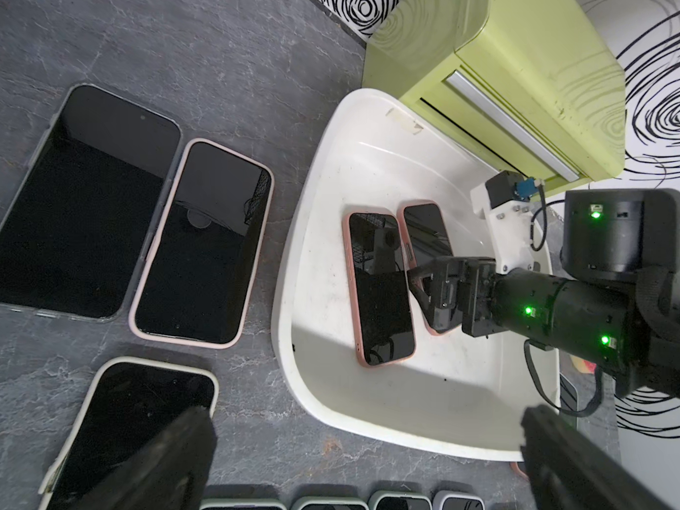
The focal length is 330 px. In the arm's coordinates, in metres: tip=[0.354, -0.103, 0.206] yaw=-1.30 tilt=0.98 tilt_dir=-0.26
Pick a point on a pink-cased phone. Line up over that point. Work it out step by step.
Pink-cased phone: pixel (364, 209)
Spot straight below the gripper: (208, 380)
Gap right in the image ~ 0.142 m
Gap up in the image ~ 0.159 m
Image right, in the arm's axes = (cos(yaw), sin(yaw)) = (cos(-1.30), sin(-1.30)) = (0.267, -0.964)
Image up, in the arm's axes = (-sin(yaw), cos(yaw)) = (0.964, 0.267)
Move = gap right * image right + gap up * image up = 0.142 * (0.267, -0.964) + 0.159 * (0.964, 0.267) = (0.191, -0.094) m
Goal = tip + move = (0.354, -0.103) + (0.191, -0.094) = (0.545, -0.197) m
Length of the move = sqrt(0.191**2 + (-0.094)**2) = 0.213 m
Lined up before the move (within 0.02 m)? 0.213 >= 0.02, so no
